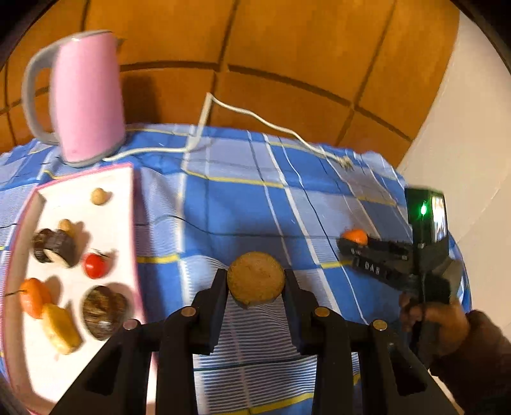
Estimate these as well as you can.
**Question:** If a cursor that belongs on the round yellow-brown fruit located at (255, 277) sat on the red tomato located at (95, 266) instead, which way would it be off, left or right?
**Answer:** Left.

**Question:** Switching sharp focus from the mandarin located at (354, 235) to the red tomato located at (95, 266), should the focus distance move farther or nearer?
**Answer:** Nearer.

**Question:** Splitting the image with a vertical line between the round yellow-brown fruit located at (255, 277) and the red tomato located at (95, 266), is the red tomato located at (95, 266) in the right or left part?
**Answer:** Left.

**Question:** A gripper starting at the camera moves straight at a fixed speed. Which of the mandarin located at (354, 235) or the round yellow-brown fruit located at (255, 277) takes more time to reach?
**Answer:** The mandarin.

